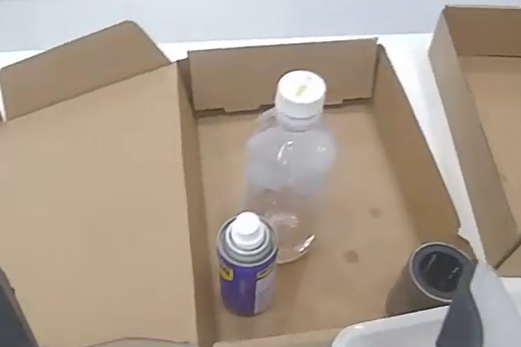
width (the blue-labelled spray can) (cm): 4.1
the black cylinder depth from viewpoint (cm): 35.4
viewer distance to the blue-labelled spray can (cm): 33.8
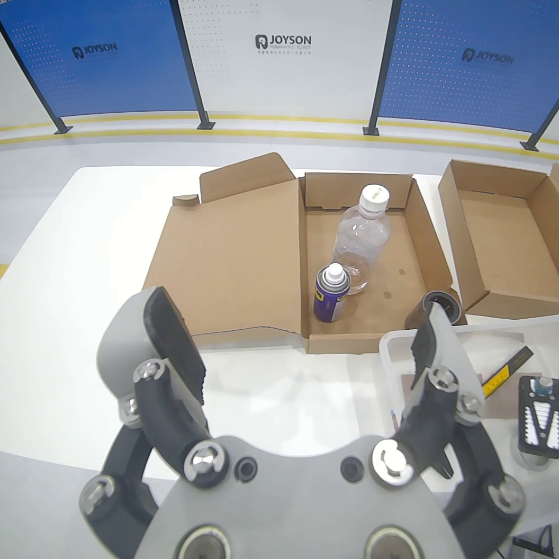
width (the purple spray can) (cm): 4.1
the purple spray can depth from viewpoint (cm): 31.9
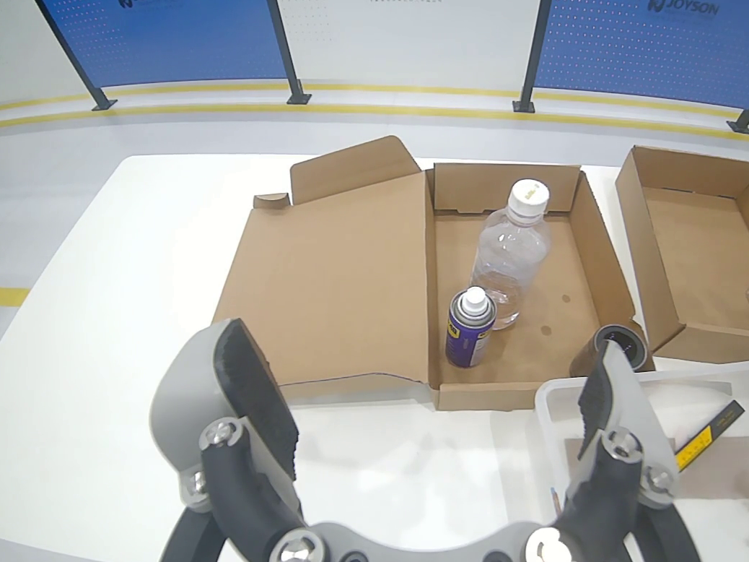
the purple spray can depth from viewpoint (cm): 32.5
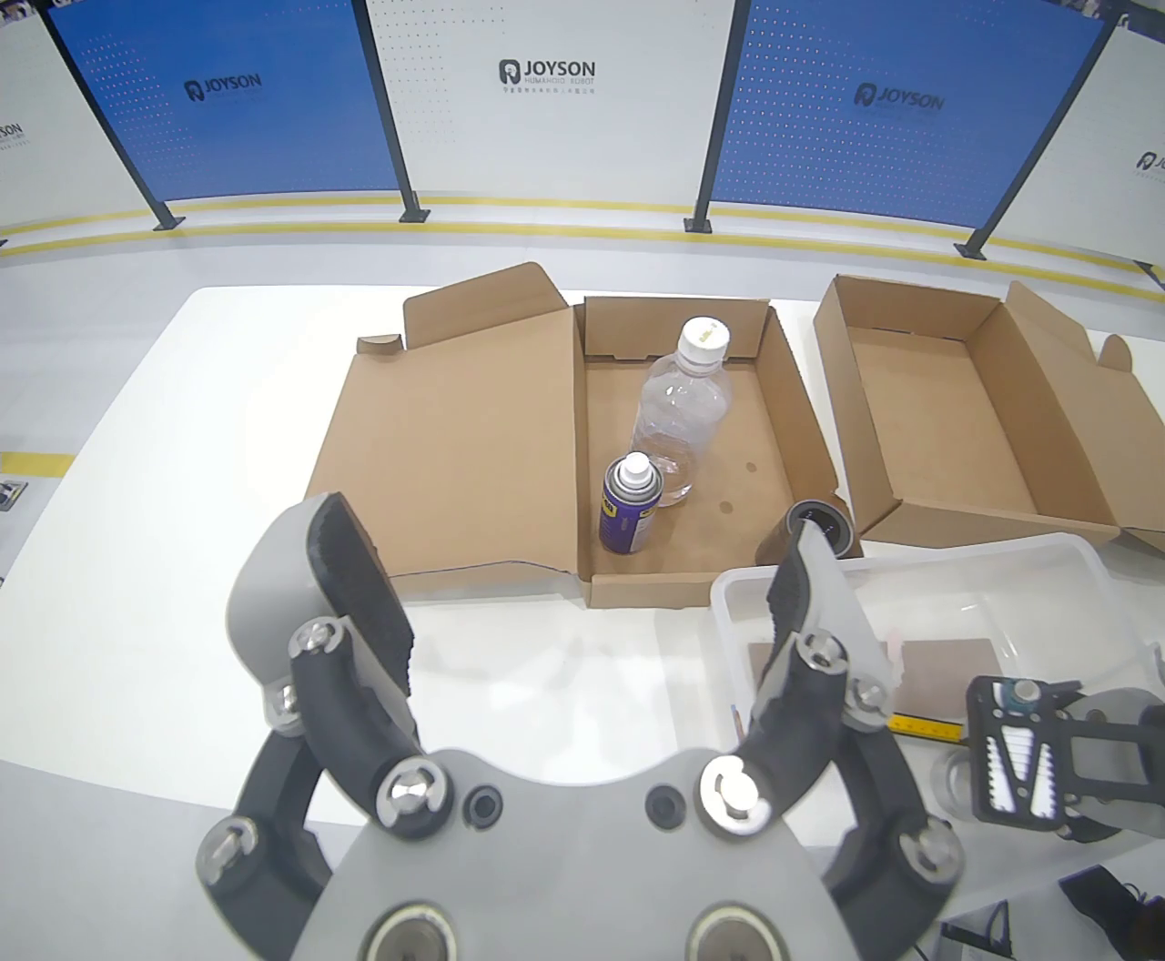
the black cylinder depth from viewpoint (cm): 33.6
